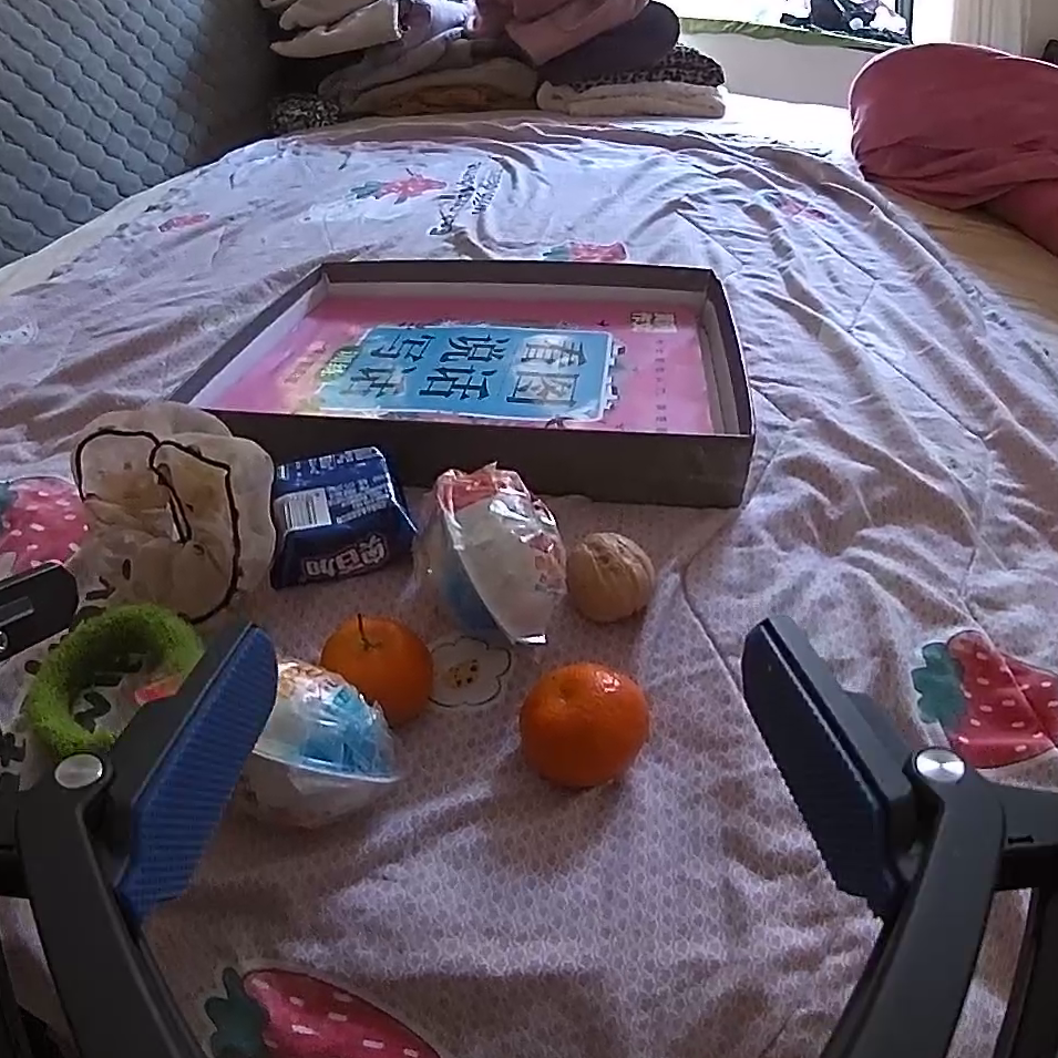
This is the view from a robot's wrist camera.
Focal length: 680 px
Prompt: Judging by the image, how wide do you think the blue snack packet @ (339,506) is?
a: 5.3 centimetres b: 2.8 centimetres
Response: a

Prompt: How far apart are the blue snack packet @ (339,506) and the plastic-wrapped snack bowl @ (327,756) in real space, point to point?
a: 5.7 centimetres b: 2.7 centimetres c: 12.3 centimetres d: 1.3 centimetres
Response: c

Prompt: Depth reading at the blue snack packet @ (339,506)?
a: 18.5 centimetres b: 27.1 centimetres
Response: b

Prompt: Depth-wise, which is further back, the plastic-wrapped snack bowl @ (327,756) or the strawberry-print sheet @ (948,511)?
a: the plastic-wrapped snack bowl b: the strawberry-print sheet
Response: b

